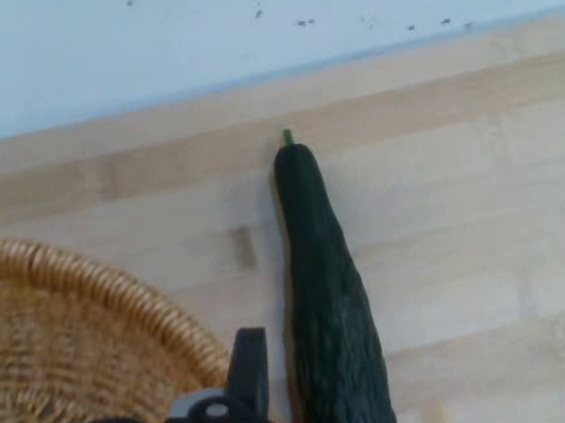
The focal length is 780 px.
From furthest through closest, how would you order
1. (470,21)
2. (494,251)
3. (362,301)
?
(470,21) → (494,251) → (362,301)

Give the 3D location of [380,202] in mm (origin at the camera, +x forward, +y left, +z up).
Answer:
(349, -44, 4)

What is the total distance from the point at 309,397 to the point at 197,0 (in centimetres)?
22.9

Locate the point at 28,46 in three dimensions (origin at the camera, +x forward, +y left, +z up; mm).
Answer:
(412, 132, 86)

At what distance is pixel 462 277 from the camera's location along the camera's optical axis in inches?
13.21

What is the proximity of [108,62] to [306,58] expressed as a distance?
10.2 centimetres

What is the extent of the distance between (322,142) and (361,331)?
0.337ft

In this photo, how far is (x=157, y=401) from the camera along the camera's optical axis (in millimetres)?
298

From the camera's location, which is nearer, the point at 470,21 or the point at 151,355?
the point at 151,355

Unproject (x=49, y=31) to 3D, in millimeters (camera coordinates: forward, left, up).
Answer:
(414, 122, 95)

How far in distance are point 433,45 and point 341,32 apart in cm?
5.2

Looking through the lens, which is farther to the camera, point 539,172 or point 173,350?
point 539,172

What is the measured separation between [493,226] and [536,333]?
0.049m

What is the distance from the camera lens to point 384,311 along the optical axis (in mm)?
332

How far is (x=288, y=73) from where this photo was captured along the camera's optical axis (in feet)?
1.300

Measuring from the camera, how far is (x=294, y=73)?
0.396 meters

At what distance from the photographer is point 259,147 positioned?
0.361m

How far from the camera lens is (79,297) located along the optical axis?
28.1cm

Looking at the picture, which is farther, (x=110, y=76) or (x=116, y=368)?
(x=110, y=76)

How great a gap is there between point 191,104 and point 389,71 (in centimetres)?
9.6

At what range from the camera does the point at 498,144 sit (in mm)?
356

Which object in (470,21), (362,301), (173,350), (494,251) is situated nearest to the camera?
(173,350)

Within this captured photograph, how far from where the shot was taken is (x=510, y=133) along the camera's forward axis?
0.357 metres
